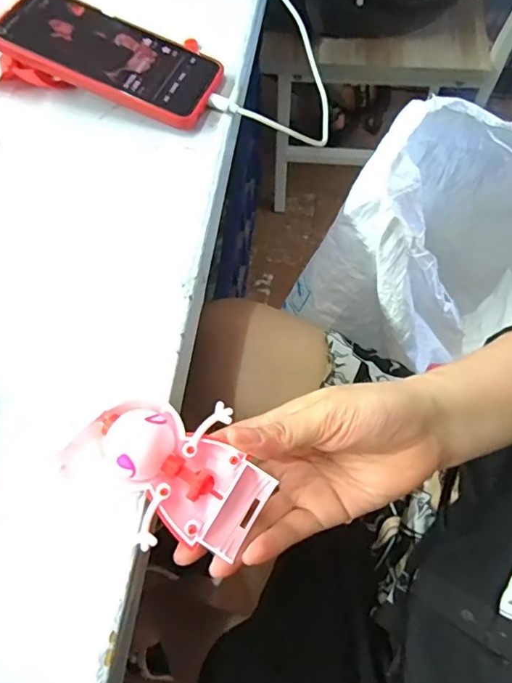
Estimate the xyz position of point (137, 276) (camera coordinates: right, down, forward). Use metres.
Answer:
(-0.079, -0.043, 0.320)

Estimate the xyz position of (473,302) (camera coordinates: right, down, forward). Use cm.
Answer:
(30.9, -5.6, 69.0)

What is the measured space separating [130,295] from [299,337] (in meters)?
0.204

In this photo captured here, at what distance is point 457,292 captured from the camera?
68.5 centimetres

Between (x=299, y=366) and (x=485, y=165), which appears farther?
(x=485, y=165)

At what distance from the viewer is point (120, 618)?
0.238 metres

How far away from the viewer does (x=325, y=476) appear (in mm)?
279

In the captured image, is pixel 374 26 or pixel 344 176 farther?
pixel 344 176

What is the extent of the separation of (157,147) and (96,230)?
0.080 metres

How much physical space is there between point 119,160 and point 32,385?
18.1 cm

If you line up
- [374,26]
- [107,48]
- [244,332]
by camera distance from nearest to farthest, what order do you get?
[107,48], [244,332], [374,26]

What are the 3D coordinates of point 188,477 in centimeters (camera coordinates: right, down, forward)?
(-3.4, 6.9, 24.6)

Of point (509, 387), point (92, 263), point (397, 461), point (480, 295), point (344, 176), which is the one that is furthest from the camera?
point (344, 176)

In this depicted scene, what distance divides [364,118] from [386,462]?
1.140 meters

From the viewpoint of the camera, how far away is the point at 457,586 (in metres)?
0.304

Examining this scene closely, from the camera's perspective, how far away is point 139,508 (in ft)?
0.826

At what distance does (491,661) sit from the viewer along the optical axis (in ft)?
0.880

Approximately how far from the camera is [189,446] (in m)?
0.242

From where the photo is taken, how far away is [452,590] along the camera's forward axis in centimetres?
30.4

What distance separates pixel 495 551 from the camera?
30.3 cm

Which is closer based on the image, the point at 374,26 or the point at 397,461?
the point at 397,461

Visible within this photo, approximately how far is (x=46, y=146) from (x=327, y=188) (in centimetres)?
96.6

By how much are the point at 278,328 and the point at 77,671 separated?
0.321 metres
